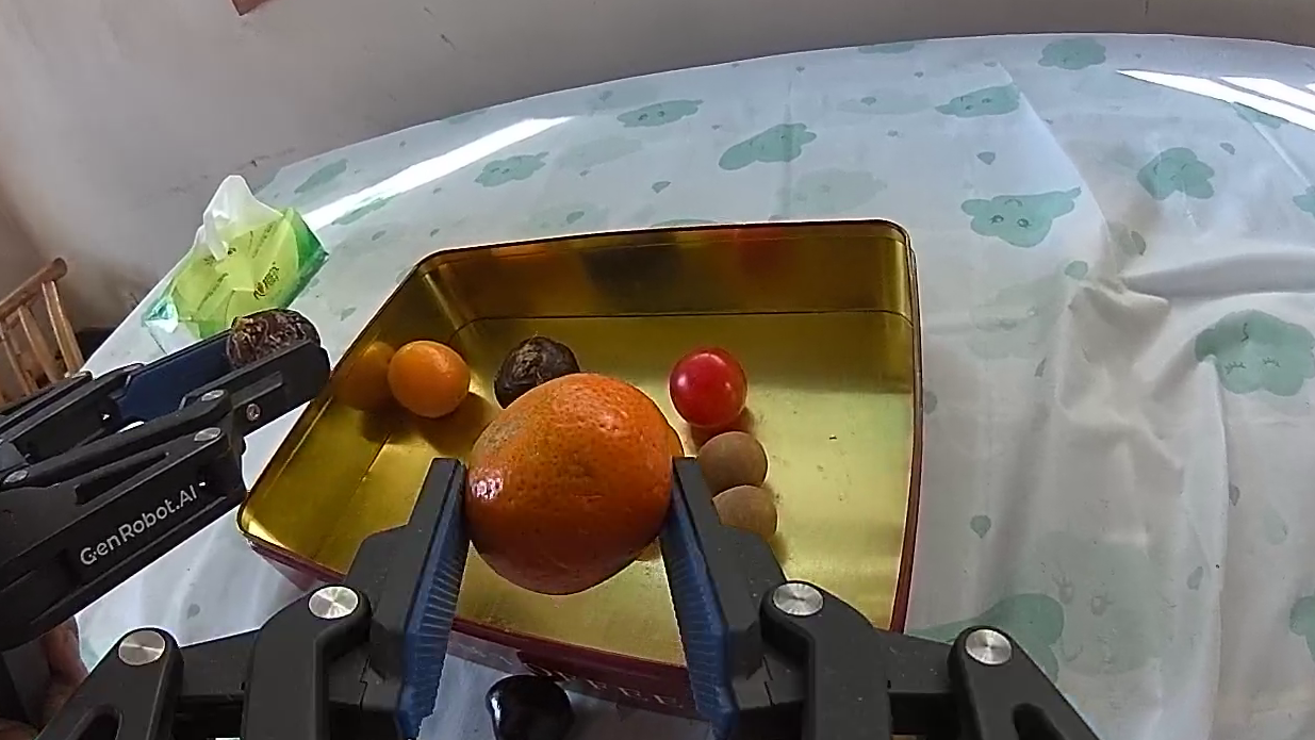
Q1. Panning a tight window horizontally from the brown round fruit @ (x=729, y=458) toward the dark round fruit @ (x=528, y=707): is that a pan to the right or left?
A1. left

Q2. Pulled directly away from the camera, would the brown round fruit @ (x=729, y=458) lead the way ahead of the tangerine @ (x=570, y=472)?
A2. yes

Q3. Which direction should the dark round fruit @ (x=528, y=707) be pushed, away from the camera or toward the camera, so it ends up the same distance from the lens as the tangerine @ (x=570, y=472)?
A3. toward the camera

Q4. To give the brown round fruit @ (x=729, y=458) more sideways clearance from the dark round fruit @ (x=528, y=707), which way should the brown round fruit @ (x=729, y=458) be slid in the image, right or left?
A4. right

